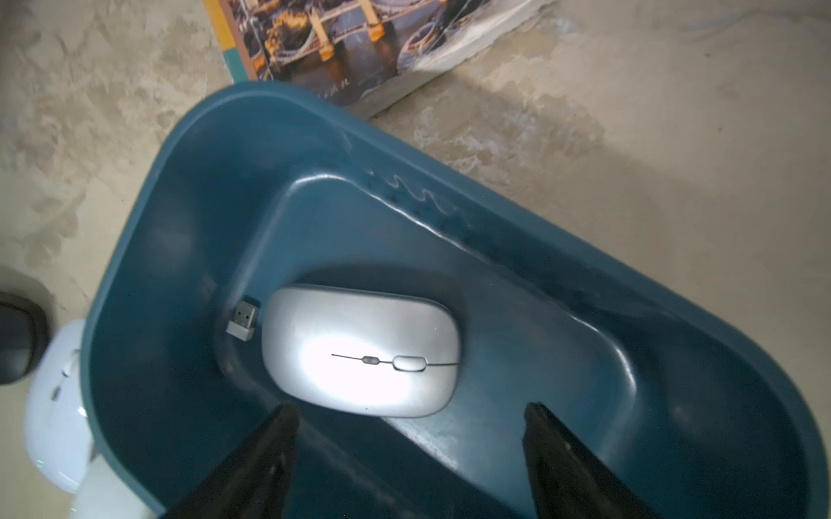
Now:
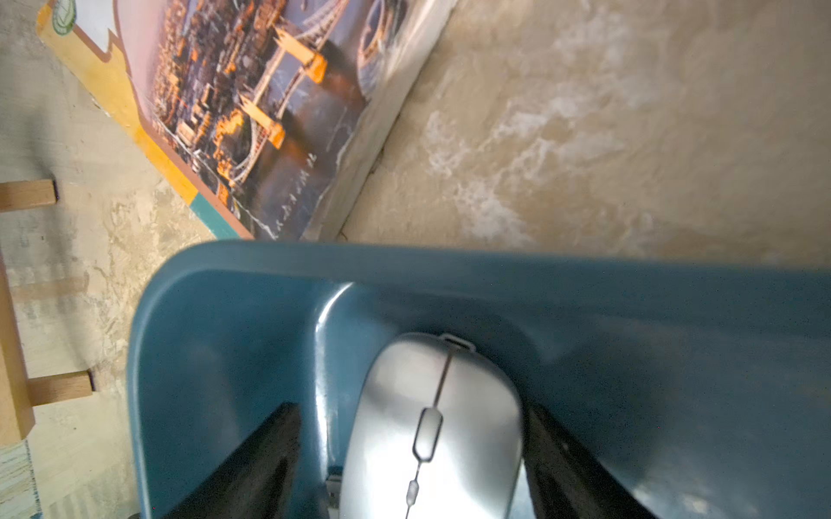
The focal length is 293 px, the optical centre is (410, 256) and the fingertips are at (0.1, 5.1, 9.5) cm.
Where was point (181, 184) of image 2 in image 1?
[221, 30]
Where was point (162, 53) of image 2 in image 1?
out of view
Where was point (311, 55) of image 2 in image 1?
[376, 21]
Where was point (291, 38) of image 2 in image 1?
[368, 1]
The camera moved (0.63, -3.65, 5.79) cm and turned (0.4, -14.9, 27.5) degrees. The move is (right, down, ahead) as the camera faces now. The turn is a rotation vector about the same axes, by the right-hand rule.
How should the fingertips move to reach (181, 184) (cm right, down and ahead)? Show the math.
Same point in image 1: (221, 30)
Lens distortion: small, but non-square pixels can throw off triangulation
Depth ≈ 15.3 cm
Right of the camera ≈ -12.0 cm
Down from the camera ≈ -3.5 cm
From the fingertips = (right, down, depth) − fingertips = (-12.0, -3.5, 15.3) − (0.1, 5.1, 9.5) = (-12.1, -8.6, 5.8) cm
If I closed now, would that point be between the fingertips? no
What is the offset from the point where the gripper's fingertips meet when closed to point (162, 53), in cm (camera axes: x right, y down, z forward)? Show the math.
Same point in image 1: out of view, so can't triangulate
Depth ≈ 15.0 cm
Right of the camera ≈ -12.8 cm
Down from the camera ≈ -9.7 cm
From the fingertips = (right, down, depth) − fingertips = (-12.8, -9.7, 15.0) − (0.1, 5.1, 9.5) = (-12.9, -14.8, 5.5) cm
If I closed now, would that point be between the fingertips? no
